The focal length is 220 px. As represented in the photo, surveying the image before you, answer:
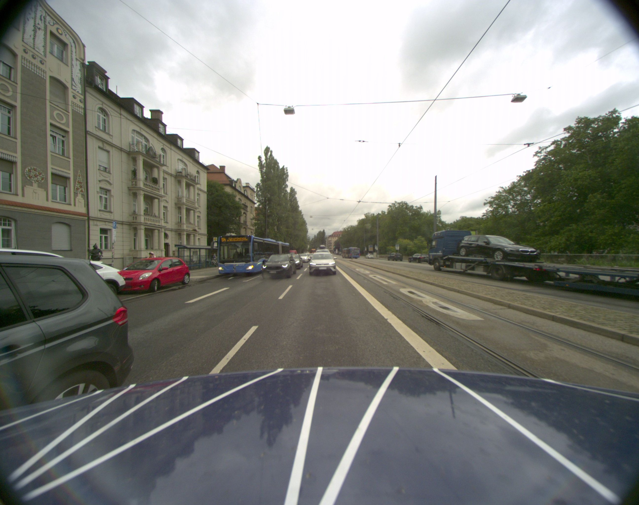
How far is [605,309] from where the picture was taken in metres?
6.43

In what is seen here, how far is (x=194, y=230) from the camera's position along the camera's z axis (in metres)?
33.9

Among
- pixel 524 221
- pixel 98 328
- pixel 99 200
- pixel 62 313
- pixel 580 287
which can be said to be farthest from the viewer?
pixel 524 221

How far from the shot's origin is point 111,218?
21868 mm

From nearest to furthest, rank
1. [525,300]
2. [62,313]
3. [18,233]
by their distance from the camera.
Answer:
1. [62,313]
2. [525,300]
3. [18,233]

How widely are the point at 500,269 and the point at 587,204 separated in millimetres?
37221

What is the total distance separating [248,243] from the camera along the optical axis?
15523mm

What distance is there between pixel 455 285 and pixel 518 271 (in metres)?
3.47

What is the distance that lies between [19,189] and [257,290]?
19.1 m

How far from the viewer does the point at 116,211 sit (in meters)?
22.5

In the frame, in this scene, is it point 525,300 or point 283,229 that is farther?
point 283,229

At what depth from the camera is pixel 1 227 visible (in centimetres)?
1485

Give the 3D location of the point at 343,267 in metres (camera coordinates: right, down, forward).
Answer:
(2.31, 1.24, 22.77)

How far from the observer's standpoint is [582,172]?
35.6m

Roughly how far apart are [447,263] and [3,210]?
1163 inches

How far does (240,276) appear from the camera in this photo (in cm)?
1693

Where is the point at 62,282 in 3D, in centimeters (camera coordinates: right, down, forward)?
(-234, 25, 204)

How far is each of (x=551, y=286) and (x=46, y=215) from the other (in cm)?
3210

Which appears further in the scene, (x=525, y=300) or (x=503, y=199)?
(x=503, y=199)

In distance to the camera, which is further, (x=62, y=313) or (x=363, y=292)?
(x=363, y=292)

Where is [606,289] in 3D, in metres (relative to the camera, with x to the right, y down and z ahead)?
(9.79, 1.18, 7.68)

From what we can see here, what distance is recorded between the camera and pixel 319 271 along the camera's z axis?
14358mm

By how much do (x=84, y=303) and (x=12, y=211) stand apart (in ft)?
73.6
